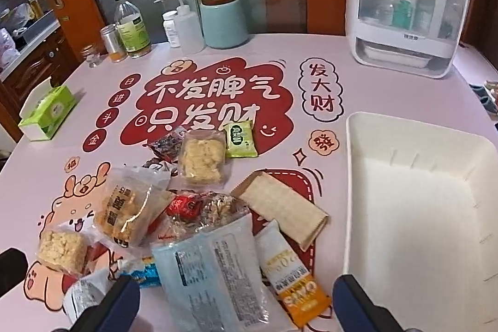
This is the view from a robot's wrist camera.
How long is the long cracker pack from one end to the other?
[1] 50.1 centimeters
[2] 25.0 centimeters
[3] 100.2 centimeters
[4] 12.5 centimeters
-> 4
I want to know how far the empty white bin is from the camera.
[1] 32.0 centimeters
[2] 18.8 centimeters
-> 1
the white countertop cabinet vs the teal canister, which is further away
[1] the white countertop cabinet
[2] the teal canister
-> 2
